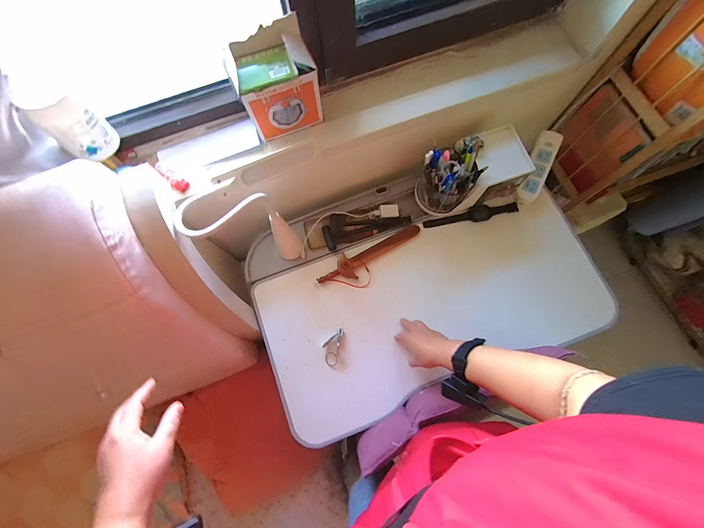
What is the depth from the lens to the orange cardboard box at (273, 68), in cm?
55.8
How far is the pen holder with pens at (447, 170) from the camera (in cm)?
70.7
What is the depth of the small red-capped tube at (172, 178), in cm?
60.0
